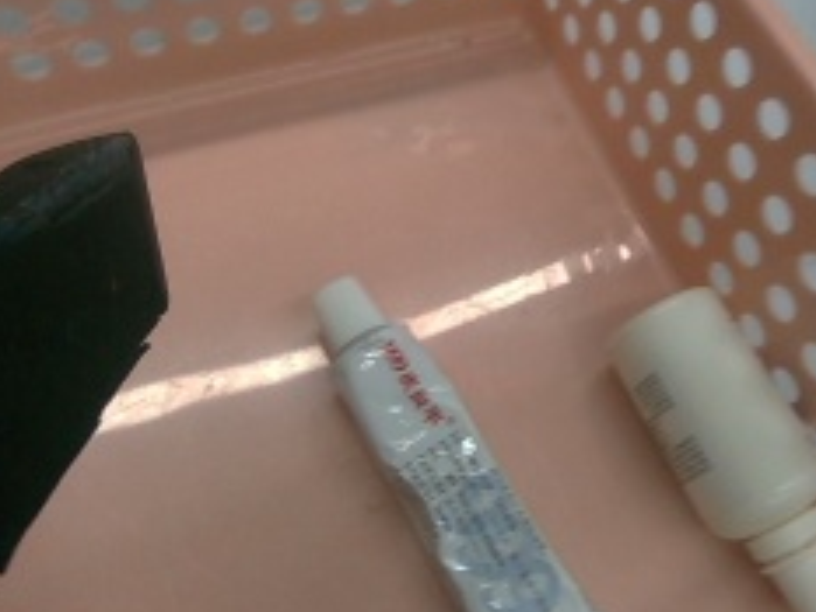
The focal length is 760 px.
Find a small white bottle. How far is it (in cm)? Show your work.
Pixel: (726, 431)
Edge pixels: (693, 504), (807, 436)
Span in the image = √((807 - 693)² + (504 - 436)²) = 133 px
Real span ≈ 2.9 cm
Depth = focal length × real span / span in the image = 760 × 2.9 / 133 = 16.6 cm
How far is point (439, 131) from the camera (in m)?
0.231
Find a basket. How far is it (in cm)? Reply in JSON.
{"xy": [471, 92], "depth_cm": 24.0}
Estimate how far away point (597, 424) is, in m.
0.192
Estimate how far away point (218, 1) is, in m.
0.207
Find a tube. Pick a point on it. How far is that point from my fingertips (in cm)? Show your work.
Where the fingertips would meet: at (528, 174), depth ≈ 10.8 cm
Tube: at (513, 582), depth ≈ 15.7 cm
Forward = object depth - fingertip depth = 15.7 - 10.8 = 4.9 cm
Right of the fingertips ≈ -0.1 cm
Down from the fingertips ≈ 8.2 cm
Straight-line distance = √(forward² + right² + down²) = √(4.9² + (-0.1)² + 8.2²) = 9.6 cm
